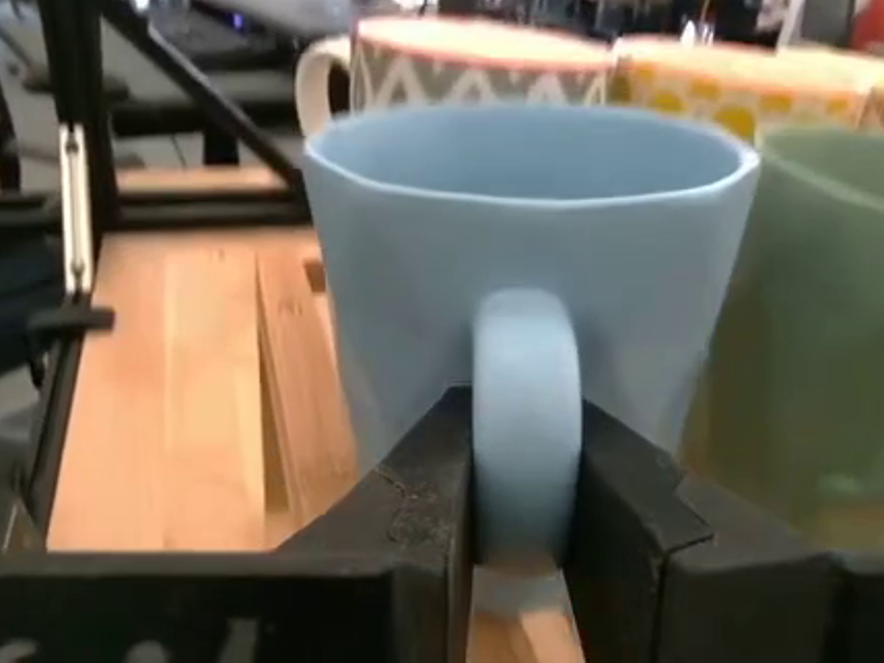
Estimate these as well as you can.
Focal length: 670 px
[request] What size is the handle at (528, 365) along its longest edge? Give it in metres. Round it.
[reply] 0.04 m
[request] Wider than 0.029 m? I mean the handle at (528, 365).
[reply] no
